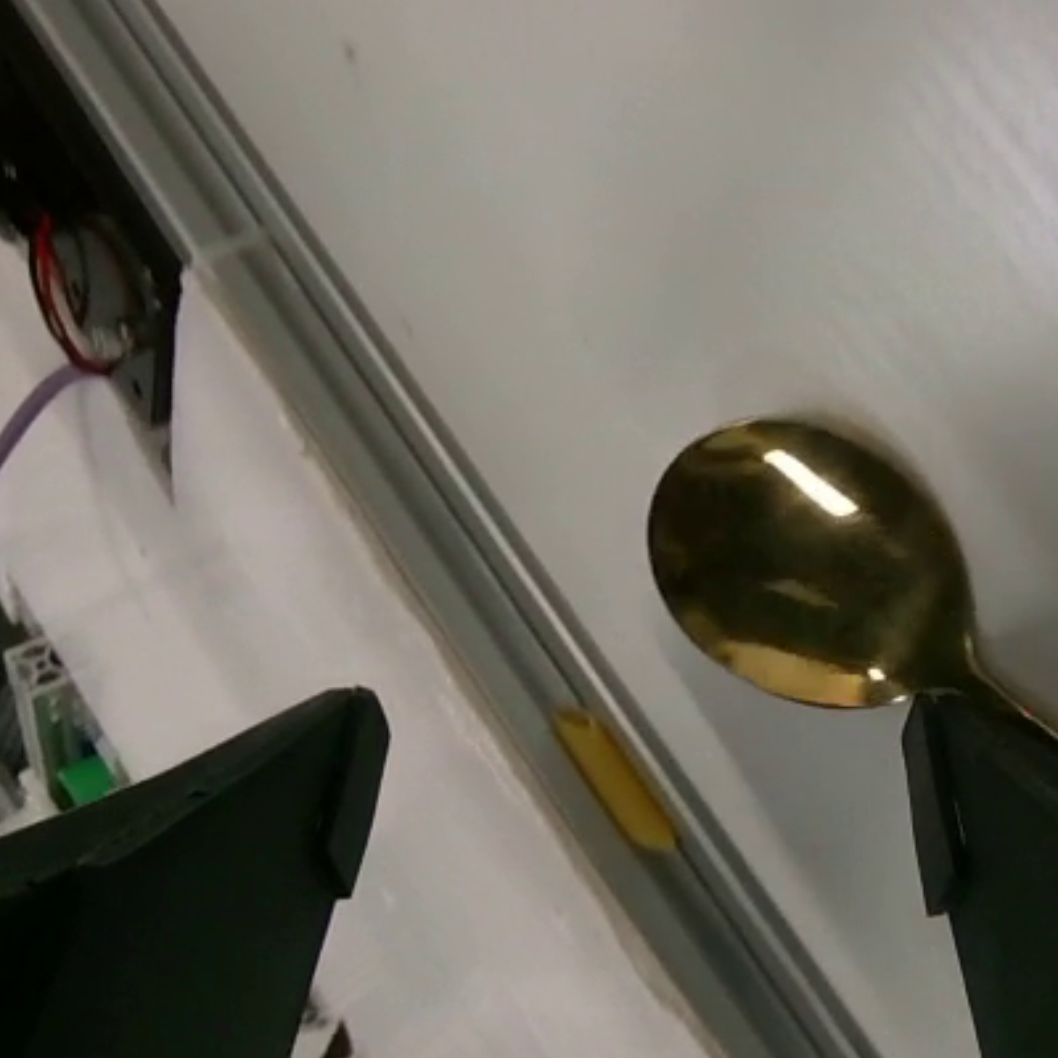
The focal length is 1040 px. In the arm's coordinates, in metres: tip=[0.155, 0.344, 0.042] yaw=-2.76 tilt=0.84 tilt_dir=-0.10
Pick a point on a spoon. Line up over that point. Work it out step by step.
Spoon: pixel (808, 564)
Going straight down, the gripper lands at: (730, 663)
Offset right in the picture ≈ 0.010 m
Offset up in the picture ≈ 0.021 m
Picture right, in the arm's axes = (cos(yaw), sin(yaw)) = (cos(-2.76), sin(-2.76)) = (-0.928, -0.372)
Picture up, in the arm's axes = (-sin(yaw), cos(yaw)) = (0.372, -0.928)
Move = offset right × picture right + offset up × picture up = 0.010 × (-0.928, -0.372) + 0.021 × (0.372, -0.928) = (-0.001, -0.023) m
Target = tip + move = (0.155, 0.344) + (-0.001, -0.023) = (0.154, 0.321) m
Length of the move = √((-0.001)² + (-0.023)²) = 0.023 m
Already lined up (within 0.02 m)? 0.023 ≥ 0.02, so no
